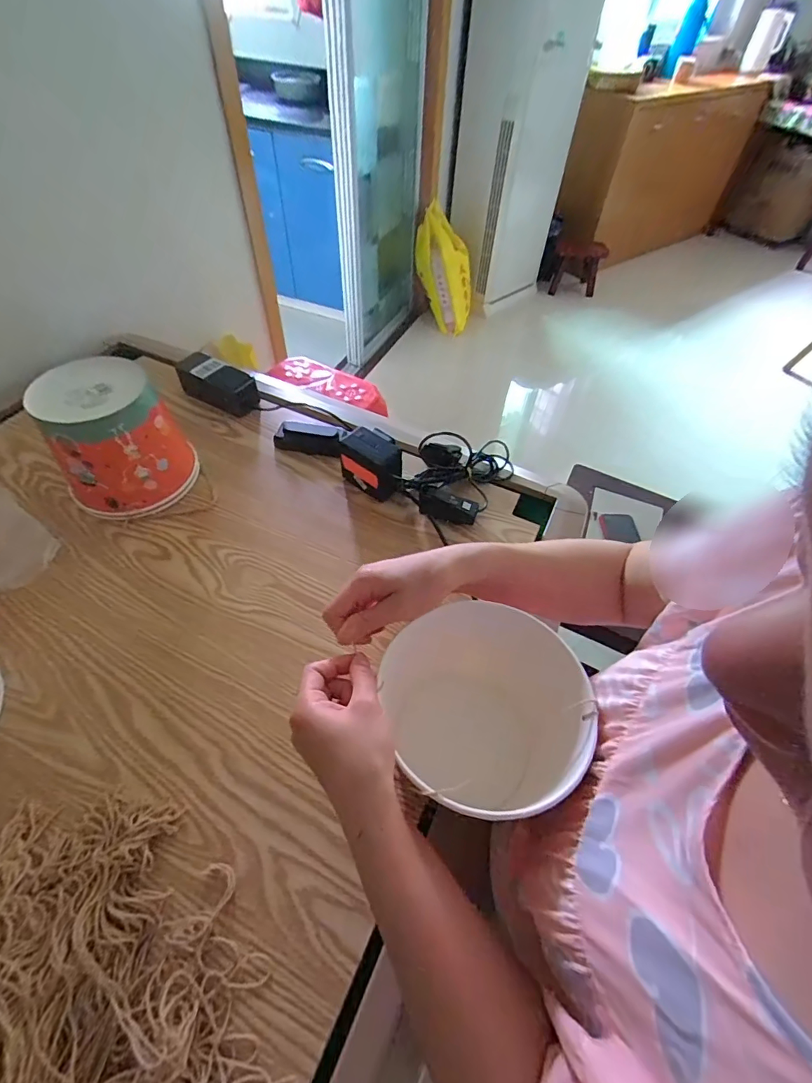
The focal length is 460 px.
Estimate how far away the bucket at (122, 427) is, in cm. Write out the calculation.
Endpoints: (71, 361), (155, 512)
Physical span ≈ 22.1 cm
Span in pixels = √((155 - 71)² + (512 - 361)²) = 173 px
Depth = focal length × physical span / span in pixels = 460 × 22.1 / 173 = 58.8 cm
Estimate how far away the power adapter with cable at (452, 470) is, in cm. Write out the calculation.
Endpoints: (404, 479), (510, 478)
Physical span ≈ 14.8 cm
Span in pixels = √((510 - 404)² + (479 - 478)²) = 106 px
Depth = focal length × physical span / span in pixels = 460 × 14.8 / 106 = 64.2 cm
